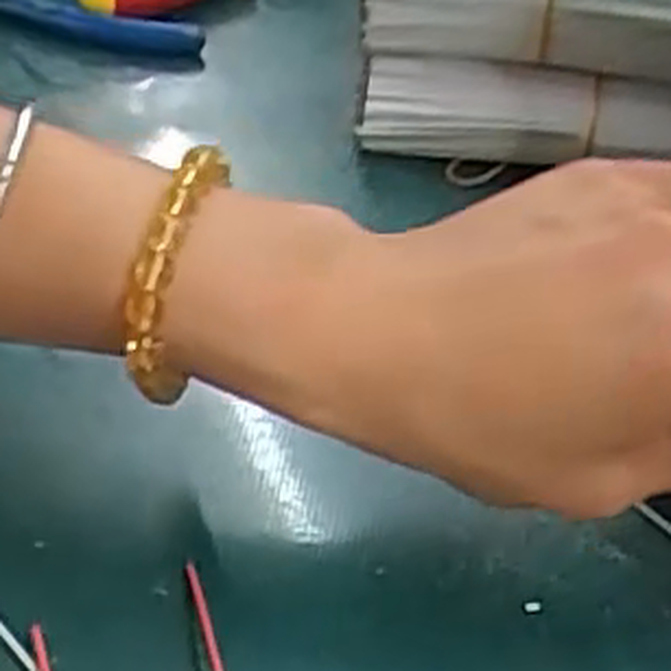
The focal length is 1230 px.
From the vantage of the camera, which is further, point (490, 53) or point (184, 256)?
point (490, 53)

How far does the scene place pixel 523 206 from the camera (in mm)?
261

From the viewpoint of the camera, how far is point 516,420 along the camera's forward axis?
246mm

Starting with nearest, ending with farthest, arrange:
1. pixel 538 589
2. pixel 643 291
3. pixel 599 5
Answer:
pixel 643 291 < pixel 538 589 < pixel 599 5

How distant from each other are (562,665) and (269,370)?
9.0 centimetres

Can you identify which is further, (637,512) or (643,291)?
(637,512)

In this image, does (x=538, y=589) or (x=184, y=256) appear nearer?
(x=184, y=256)

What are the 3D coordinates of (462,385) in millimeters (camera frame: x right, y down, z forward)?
(26, 10, 247)

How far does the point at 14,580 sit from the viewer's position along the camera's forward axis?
0.882 ft

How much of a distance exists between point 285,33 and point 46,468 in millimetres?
235

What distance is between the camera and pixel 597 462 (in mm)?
250

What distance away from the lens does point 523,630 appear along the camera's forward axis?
268 mm

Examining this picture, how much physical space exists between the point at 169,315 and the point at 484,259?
0.064 m

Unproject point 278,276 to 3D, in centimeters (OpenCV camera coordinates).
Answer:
(-1.1, -1.2, 24.9)

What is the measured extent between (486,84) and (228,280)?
19.7 centimetres

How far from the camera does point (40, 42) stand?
49.1 centimetres

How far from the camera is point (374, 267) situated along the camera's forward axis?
253mm

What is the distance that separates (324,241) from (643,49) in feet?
0.664

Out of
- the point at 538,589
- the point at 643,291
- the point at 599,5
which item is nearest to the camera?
the point at 643,291

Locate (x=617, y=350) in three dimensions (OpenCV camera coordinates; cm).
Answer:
(5.4, 0.3, 23.4)

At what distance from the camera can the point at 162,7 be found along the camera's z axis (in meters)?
0.478

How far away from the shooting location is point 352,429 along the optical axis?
257 millimetres

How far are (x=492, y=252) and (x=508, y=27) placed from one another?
0.586 feet
